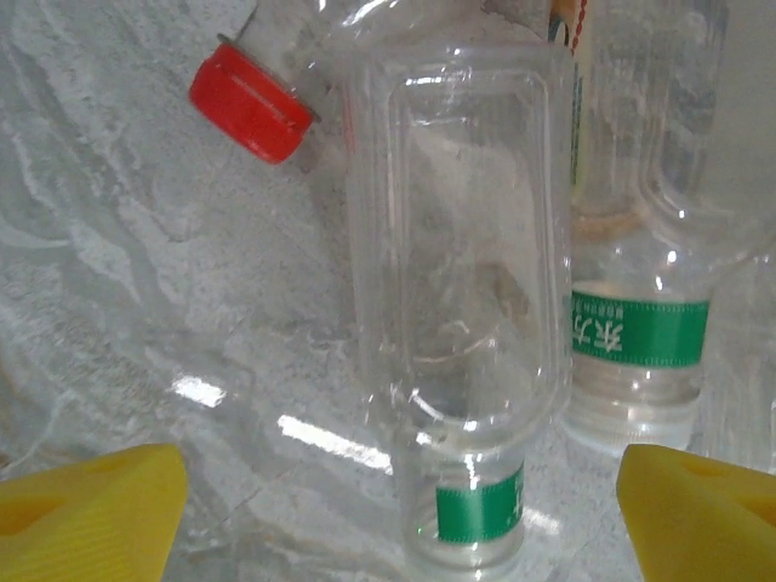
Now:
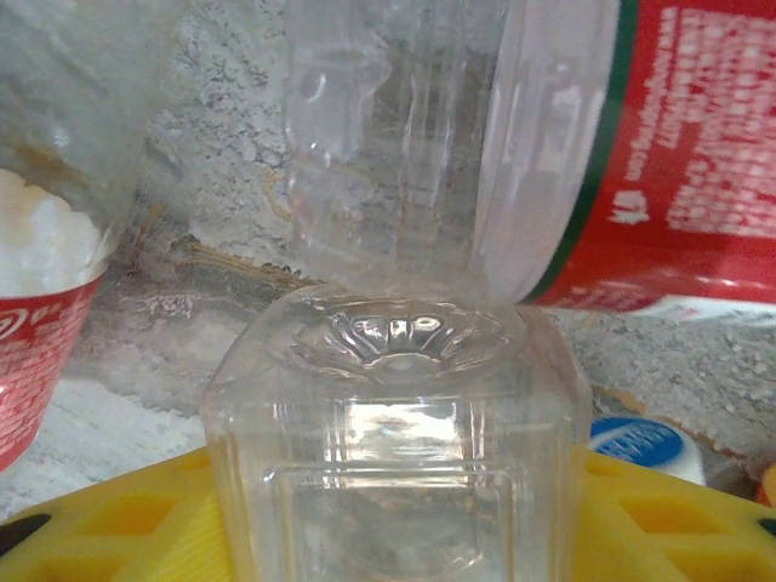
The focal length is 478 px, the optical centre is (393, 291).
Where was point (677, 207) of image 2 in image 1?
out of view
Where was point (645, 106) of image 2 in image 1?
out of view
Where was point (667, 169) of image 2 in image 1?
out of view
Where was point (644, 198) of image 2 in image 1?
out of view
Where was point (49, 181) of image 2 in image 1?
out of view
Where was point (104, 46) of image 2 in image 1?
out of view
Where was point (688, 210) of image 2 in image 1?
out of view
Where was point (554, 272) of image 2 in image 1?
moved
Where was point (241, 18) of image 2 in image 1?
out of view
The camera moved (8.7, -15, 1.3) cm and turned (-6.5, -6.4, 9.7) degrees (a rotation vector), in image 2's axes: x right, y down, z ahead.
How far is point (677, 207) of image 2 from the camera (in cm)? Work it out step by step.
Same point in image 1: out of view, so can't triangulate
Depth ≈ 5.4 cm
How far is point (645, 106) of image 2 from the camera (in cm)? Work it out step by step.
Same point in image 1: out of view, so can't triangulate
Depth ≈ 5.0 cm
